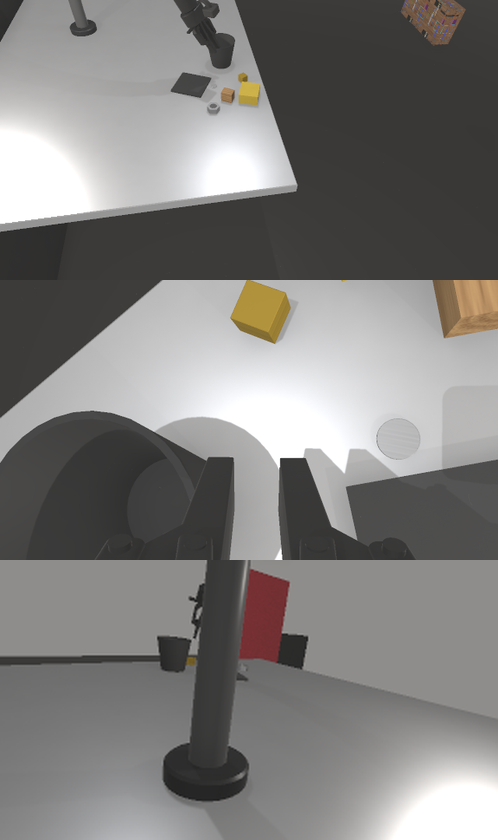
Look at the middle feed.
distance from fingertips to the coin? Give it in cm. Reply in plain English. It measures 11 centimetres.
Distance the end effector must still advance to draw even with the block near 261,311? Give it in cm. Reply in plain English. Looks like 10 centimetres.
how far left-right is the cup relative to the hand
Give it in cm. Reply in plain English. Maybe 8 centimetres left.
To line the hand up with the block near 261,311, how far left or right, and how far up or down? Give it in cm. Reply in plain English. Translate 0 centimetres right and 4 centimetres up.
